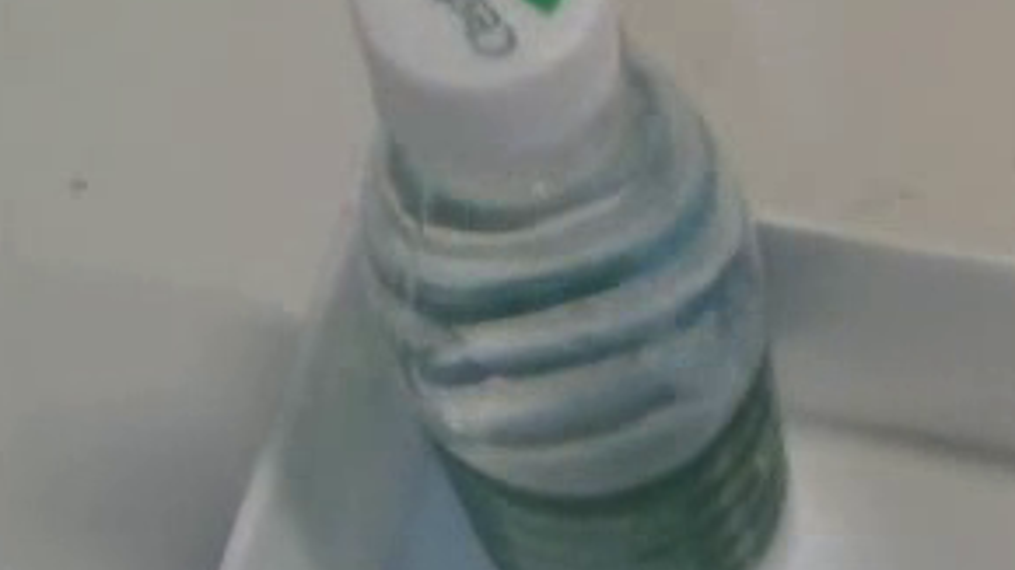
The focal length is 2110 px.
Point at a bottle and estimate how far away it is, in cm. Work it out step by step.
Pixel: (554, 229)
Opposite edges: (394, 344), (745, 204)
Size in pixels = √((745 − 394)² + (344 − 204)²) = 378 px
Physical size ≈ 5.6 cm
Depth = focal length × physical size / size in pixels = 2110 × 5.6 / 378 = 31.3 cm
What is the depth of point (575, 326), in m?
0.302
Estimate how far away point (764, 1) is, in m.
0.483
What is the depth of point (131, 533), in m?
0.445
